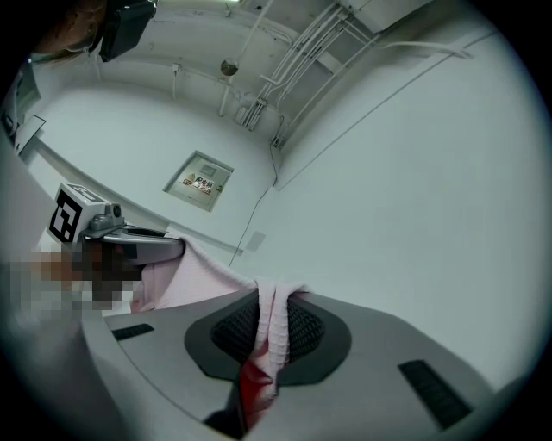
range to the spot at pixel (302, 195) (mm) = 810
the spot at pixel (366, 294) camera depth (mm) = 270
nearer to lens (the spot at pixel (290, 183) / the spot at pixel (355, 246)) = spot at pixel (355, 246)
